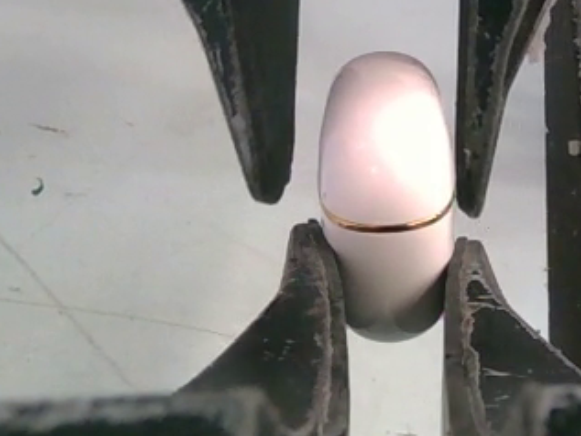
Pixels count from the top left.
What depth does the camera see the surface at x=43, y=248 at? It's about 14.9 inches away.
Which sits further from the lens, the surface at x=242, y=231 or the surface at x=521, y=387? The farther one is the surface at x=242, y=231.
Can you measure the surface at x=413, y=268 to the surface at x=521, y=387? Best guess: 1.8 inches.
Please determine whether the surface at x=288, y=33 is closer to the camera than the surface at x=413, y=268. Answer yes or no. No
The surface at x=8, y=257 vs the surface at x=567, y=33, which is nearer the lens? Closer: the surface at x=8, y=257
